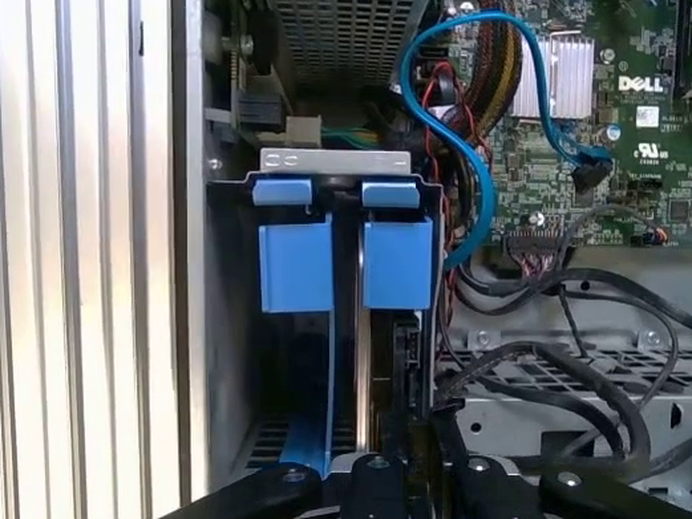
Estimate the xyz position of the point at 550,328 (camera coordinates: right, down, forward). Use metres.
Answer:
(0.122, 0.041, 0.308)

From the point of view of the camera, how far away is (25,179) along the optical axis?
0.986ft

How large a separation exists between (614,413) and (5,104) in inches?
13.58

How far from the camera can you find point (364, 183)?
0.505ft

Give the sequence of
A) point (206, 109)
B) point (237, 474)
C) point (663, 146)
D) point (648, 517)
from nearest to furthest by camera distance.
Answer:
point (648, 517) → point (206, 109) → point (237, 474) → point (663, 146)

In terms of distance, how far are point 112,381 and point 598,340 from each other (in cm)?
28.9

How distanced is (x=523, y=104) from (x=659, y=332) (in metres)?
0.16

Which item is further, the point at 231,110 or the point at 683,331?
the point at 683,331

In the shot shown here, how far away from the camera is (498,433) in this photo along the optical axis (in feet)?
0.72

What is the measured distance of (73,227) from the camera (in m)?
0.30

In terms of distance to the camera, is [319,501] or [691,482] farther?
[691,482]

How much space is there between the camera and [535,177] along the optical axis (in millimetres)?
291

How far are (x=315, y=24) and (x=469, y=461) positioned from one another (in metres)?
0.15

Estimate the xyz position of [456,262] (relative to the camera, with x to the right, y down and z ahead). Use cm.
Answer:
(4.5, 0.1, 21.1)

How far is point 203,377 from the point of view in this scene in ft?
0.49

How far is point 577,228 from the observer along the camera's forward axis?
0.966ft

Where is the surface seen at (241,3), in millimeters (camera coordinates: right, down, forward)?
(-33, -81, 169)

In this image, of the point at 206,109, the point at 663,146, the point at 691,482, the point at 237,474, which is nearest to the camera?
the point at 206,109

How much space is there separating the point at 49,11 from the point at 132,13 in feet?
0.14

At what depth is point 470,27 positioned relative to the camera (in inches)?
10.53

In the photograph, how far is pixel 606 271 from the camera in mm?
307

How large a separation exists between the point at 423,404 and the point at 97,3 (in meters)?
0.28

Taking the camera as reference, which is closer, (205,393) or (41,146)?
(205,393)
